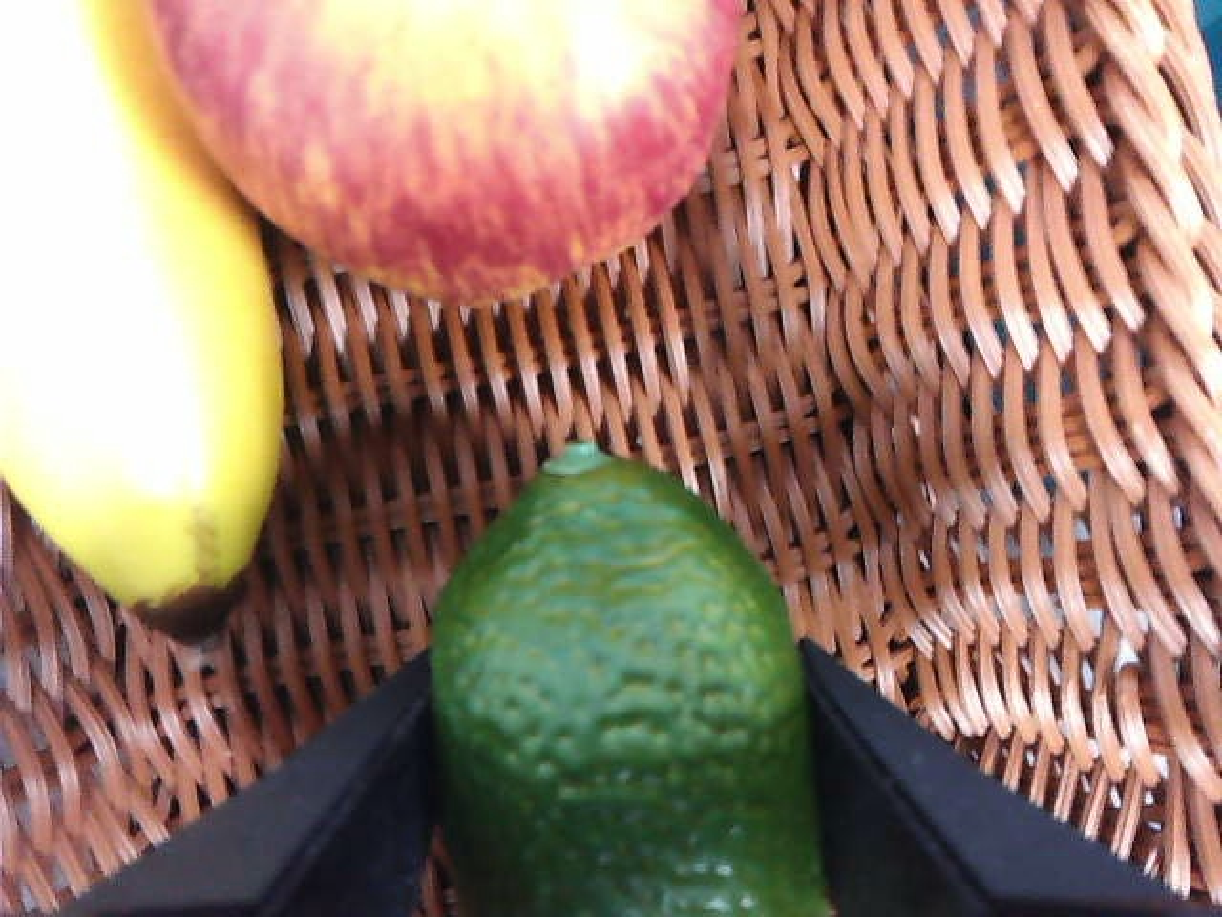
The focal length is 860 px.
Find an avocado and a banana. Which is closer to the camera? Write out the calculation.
Avocado: at (611, 705), depth ≈ 8.7 cm
Banana: at (115, 344), depth ≈ 10.7 cm
Comparison: 8.7 < 10.7
Closer to the camera: avocado
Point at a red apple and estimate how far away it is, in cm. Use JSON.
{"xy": [449, 134], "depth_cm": 9.0}
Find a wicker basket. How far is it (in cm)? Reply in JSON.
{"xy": [993, 384], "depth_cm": 12.8}
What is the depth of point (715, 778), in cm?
8.7
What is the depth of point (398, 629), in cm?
15.3
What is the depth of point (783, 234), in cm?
15.3
